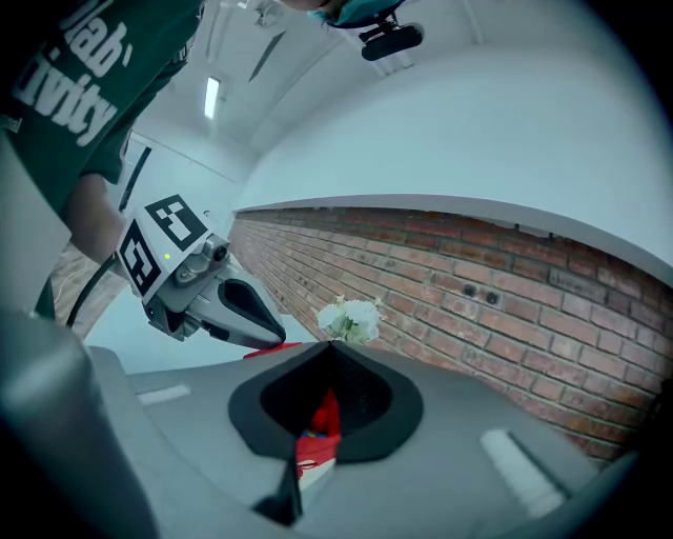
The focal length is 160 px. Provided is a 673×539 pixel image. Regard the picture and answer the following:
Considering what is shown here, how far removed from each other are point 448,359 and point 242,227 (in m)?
3.271

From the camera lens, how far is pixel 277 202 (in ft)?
4.394

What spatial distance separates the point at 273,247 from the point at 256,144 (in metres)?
3.763

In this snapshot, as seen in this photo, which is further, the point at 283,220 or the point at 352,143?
the point at 283,220

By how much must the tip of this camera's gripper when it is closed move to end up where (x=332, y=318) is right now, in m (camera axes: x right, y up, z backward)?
(0.002, -0.063, -0.233)

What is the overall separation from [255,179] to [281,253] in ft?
7.571

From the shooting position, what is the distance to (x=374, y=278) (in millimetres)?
646

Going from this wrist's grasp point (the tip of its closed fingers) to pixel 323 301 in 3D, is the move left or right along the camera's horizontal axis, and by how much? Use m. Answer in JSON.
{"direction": "left", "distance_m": 0.054}

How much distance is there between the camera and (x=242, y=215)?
310.7cm

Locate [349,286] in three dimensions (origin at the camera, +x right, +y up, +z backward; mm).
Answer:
(66, -96, -719)

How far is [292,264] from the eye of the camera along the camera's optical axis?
1116 mm

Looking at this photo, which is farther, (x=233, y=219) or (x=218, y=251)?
(x=233, y=219)

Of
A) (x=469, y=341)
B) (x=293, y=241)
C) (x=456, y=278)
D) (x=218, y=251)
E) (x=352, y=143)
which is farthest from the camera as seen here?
(x=293, y=241)

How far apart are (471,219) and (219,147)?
5033mm

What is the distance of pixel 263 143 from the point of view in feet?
10.379

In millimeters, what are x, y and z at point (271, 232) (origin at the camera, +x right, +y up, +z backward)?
(-667, 356, -1592)

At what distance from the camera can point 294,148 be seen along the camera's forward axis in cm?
158.5

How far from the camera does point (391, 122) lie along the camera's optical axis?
65.5 cm

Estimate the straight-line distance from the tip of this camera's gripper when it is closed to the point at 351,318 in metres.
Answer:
0.236

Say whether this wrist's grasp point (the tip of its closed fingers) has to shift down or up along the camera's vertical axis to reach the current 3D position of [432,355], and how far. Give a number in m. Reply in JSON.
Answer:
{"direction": "down", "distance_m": 0.231}

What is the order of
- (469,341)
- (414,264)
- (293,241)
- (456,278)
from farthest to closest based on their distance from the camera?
(293,241), (414,264), (456,278), (469,341)

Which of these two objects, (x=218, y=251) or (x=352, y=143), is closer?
(x=218, y=251)

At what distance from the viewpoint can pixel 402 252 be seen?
1.951 feet

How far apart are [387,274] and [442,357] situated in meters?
0.352

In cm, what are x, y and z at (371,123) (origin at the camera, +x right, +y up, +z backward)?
(22.5, 87.5, -77.3)

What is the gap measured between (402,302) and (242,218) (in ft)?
11.340

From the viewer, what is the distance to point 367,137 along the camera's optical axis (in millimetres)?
753
